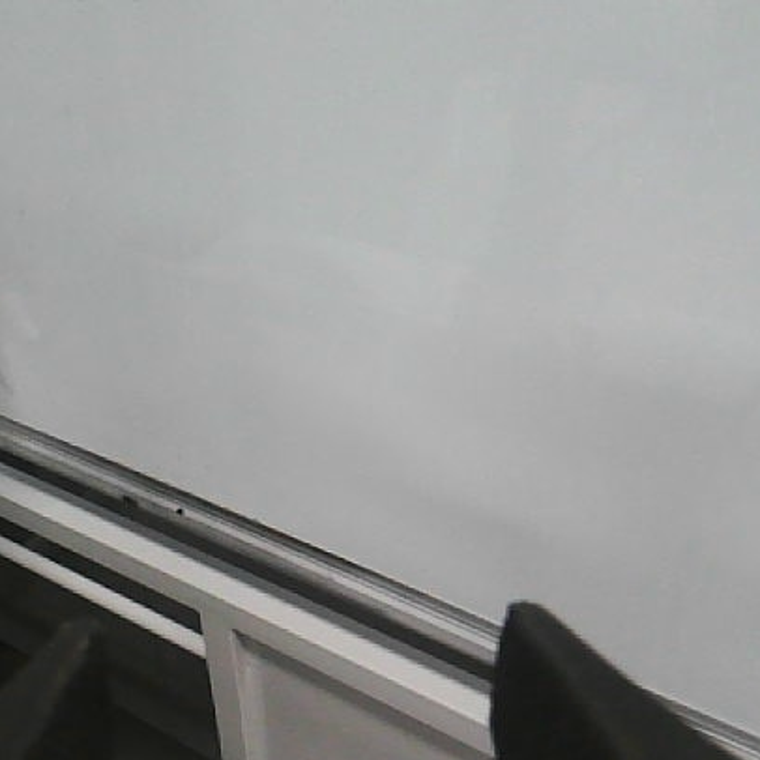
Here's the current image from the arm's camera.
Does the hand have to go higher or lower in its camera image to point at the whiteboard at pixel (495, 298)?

Up

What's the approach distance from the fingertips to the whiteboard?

0.158 m

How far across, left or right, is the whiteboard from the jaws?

0.056 m right

